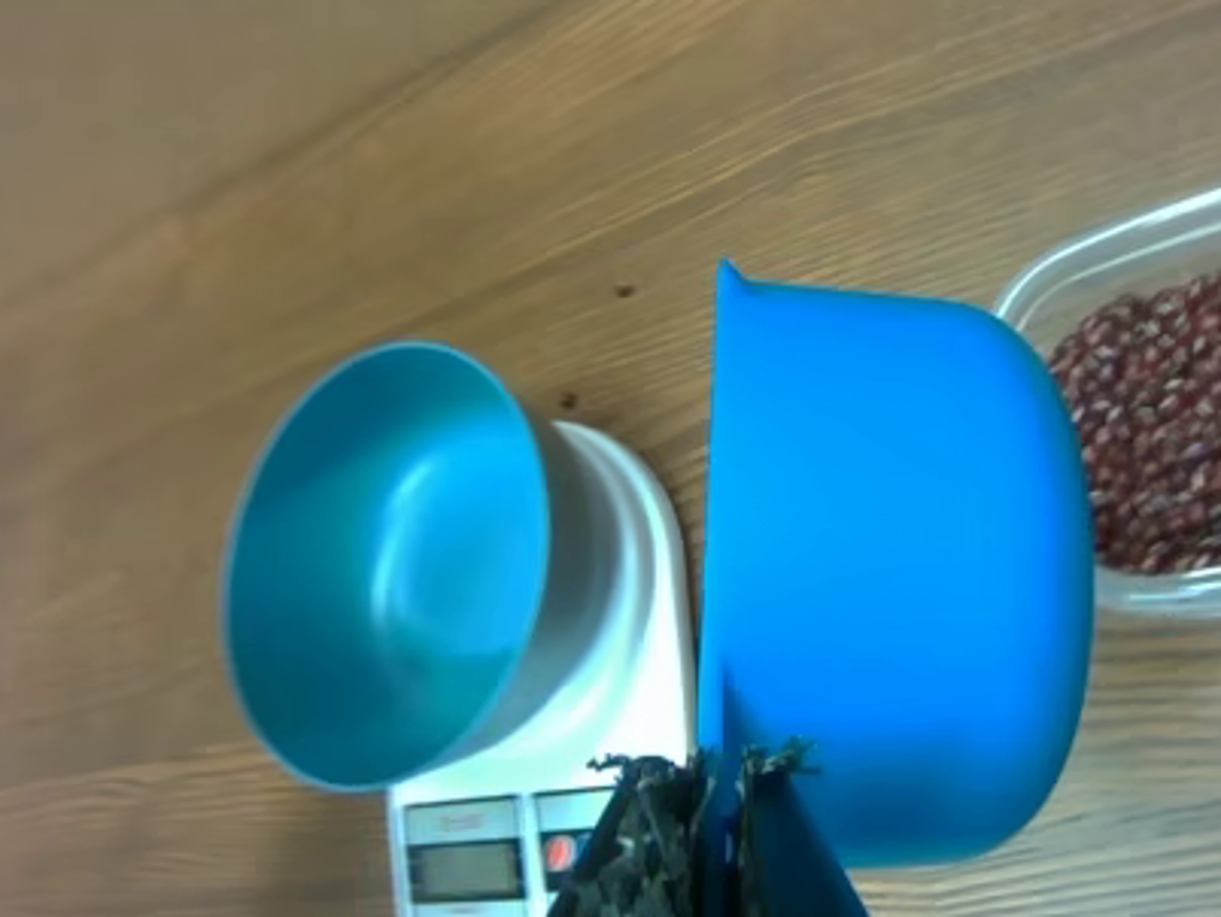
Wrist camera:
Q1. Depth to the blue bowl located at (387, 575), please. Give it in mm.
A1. 436

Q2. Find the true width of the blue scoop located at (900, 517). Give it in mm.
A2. 42

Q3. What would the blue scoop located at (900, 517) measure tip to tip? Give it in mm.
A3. 65

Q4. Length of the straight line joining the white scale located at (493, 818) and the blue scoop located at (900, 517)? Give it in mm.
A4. 361

